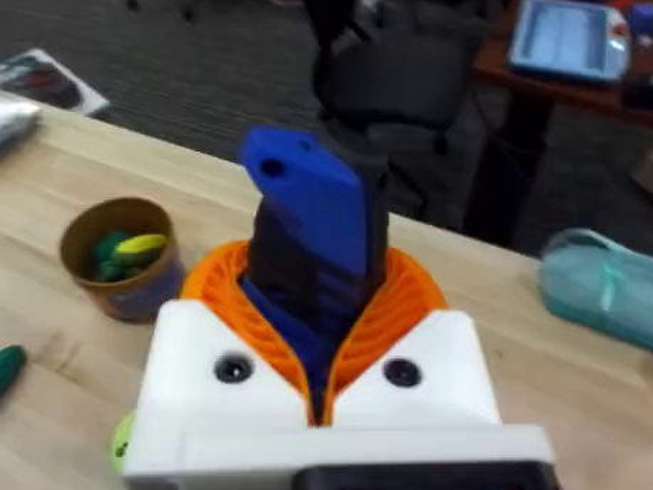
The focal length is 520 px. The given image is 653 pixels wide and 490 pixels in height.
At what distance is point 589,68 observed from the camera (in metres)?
1.151

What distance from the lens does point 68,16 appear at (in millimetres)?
2790

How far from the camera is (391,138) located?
2.099m

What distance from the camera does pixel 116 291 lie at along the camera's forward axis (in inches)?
22.76

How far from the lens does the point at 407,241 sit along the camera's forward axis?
2.412 ft

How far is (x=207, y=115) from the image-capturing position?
2.244 metres

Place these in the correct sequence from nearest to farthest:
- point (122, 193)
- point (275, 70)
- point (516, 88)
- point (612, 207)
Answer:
point (122, 193) → point (516, 88) → point (612, 207) → point (275, 70)

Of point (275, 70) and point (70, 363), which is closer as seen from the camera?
point (70, 363)

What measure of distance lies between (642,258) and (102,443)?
0.636 metres

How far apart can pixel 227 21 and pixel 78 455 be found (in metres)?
2.639

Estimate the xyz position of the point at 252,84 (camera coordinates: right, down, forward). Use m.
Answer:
(-0.344, -0.750, 2.385)

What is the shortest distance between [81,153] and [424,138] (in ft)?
4.959

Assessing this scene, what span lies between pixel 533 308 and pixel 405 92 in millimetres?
805

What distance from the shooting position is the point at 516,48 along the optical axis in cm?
120.0

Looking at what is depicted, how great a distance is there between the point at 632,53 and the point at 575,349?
3.099 ft

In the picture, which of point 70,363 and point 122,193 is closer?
point 70,363

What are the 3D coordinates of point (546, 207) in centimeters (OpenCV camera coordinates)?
(75.3, -13.0, 181.7)

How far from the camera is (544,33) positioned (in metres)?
1.251

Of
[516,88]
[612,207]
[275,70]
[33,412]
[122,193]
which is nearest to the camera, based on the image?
[33,412]

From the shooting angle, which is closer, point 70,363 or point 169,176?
point 70,363

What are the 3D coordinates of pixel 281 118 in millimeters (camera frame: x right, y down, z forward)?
(-198, -552, 2235)

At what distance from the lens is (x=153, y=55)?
254.5 cm

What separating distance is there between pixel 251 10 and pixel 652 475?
2824 millimetres
